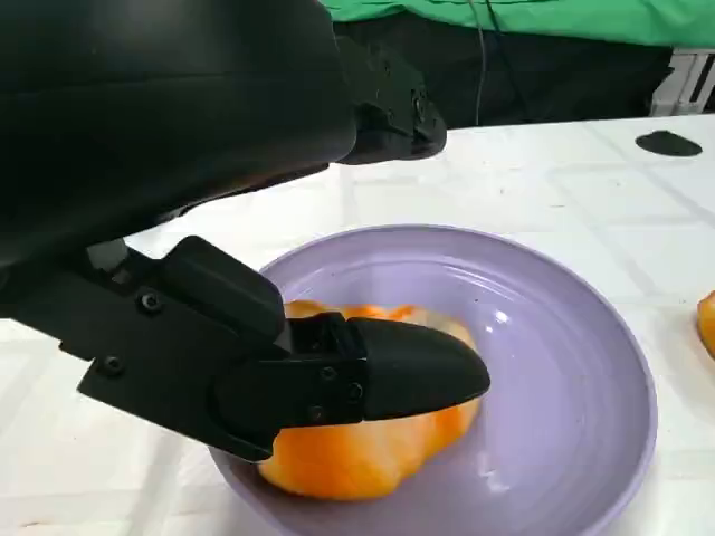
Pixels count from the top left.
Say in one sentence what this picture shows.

A black robotic gripper reaches over a purple plate holding an orange and cream-coloured, bread-like item on a white surface.

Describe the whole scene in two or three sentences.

A black mechanical gripper extends from the left over a round purple plate with a shiny orange and cream item on it. The plate sits on a white surface with faint grid-like lines, and part of another orange-yellow object shows at the right edge. Behind the surface are black and green coverings with thin cables hanging in front, and a dark oval spot is visible toward the upper right.

How far back from the lens is the bread at (369, 452)? A rough figure will do.

It's about 0.15 m away.

Tell me how far it is between the plate at (559, 370) and the surface at (336, 463). A rough figure will do.

Roughly 0.13 m in a straight line.

I need the actual distance from the bread at (369, 452) to the surface at (676, 370), not the on-screen one. A rough figure will do.

0.17 m or so.

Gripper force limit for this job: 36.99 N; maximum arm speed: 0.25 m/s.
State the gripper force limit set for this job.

The gripper force limit is 36.99 N.

